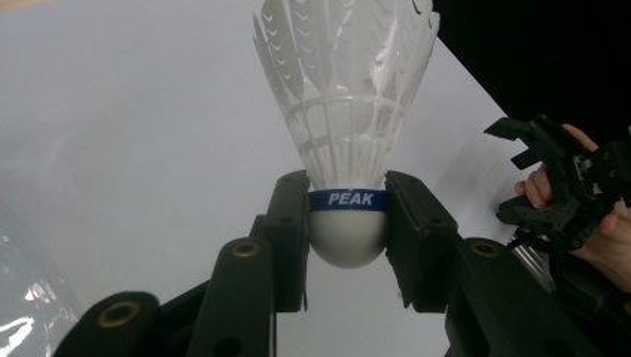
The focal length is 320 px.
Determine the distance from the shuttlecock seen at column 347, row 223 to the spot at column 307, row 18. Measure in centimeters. About 5.5 cm apart.
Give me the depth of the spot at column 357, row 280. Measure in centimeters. 31.3 cm.
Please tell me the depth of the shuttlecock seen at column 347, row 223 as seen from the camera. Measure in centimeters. The depth is 8.9 cm.
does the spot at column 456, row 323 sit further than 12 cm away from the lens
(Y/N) N
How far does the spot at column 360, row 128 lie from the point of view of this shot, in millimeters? I'd estimate 89 mm.
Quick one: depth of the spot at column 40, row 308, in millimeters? It's 215 mm away.
